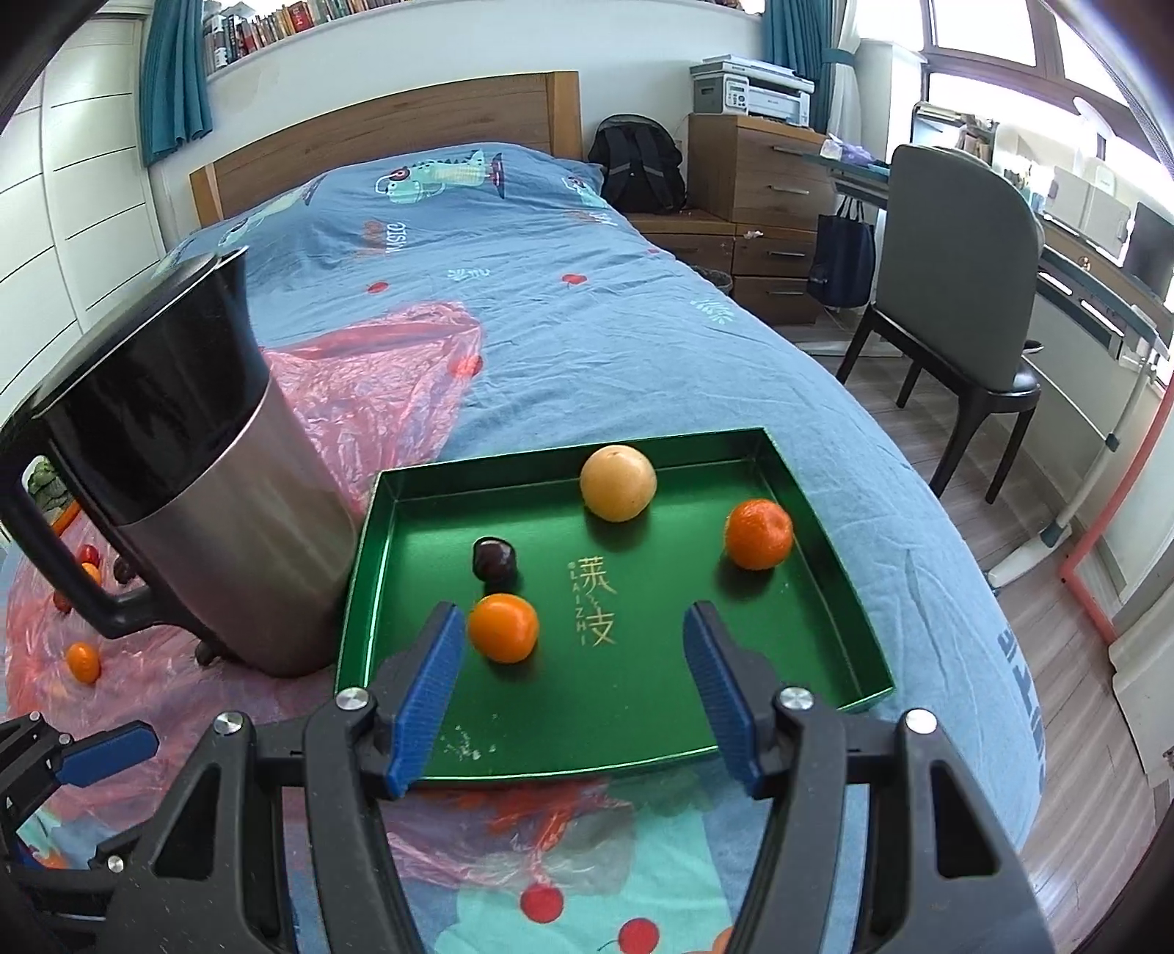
What distance separates the blue bedspread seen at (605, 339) from the camera (centimetres)? Reply in plain English. Approximately 49.9 centimetres.
What distance separates the green tray from the camera (centimetres)? Reply in plain English. Approximately 22.7 centimetres.
What distance separates the pale round fruit from the camera (centimetres)? Reply in plain English. Approximately 29.1 centimetres.
